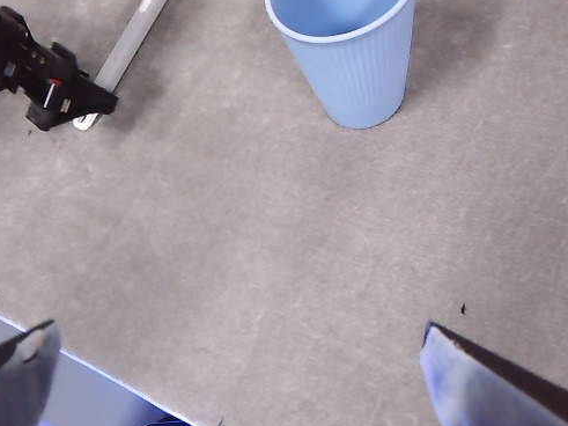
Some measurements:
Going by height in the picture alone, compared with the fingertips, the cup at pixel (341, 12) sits higher.
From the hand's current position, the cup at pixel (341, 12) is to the right.
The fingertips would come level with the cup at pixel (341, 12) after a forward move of 25.5 centimeters.
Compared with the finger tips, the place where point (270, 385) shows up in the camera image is lower.
